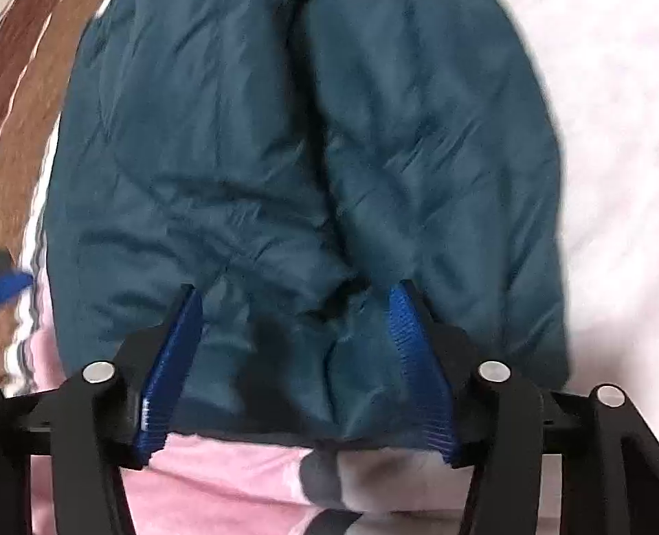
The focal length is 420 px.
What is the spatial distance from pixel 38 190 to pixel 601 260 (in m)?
0.579

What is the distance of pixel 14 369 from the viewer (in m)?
0.376

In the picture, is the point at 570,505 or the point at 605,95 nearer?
the point at 570,505

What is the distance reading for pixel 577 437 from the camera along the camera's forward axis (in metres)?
0.072

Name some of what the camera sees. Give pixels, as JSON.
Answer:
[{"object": "jacket", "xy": [302, 130]}]

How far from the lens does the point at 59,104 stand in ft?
1.566

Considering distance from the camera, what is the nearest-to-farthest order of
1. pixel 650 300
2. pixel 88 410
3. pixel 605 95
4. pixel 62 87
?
pixel 88 410
pixel 650 300
pixel 605 95
pixel 62 87

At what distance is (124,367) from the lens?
0.079 m

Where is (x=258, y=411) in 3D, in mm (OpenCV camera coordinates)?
(-24, 51, 141)

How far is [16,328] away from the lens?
418 mm

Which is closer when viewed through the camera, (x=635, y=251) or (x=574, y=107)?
(x=635, y=251)

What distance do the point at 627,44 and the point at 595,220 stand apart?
110mm

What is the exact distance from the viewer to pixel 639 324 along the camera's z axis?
159 millimetres

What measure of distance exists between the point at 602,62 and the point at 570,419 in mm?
209

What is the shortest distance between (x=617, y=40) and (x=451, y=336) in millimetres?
218

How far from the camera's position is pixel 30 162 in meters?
0.479

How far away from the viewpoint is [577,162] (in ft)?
0.618

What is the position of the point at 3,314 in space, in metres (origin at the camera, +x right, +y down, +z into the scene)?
(-0.430, 0.084, 0.443)
